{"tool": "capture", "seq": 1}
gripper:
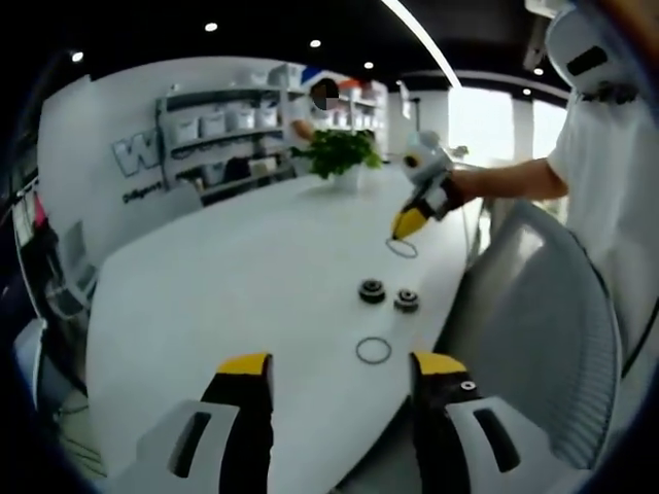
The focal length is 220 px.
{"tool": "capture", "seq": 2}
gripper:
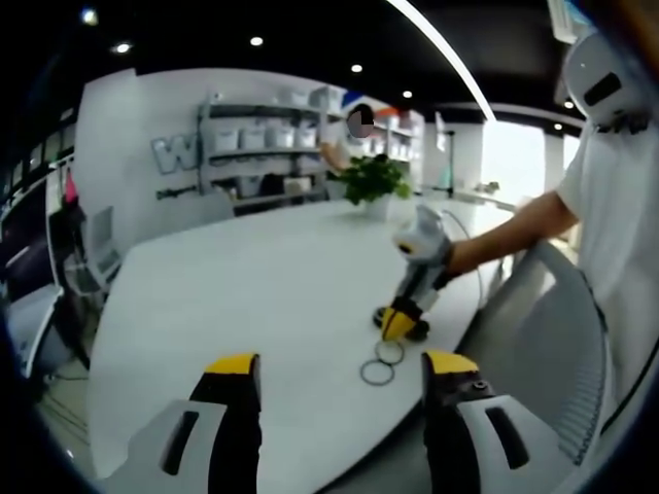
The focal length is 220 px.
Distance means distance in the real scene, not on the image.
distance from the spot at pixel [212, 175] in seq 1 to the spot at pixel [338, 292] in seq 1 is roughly 232.3 centimeters
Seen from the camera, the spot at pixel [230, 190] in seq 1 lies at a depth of 244.2 centimeters.
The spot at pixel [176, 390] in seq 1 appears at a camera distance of 19.0 centimeters.
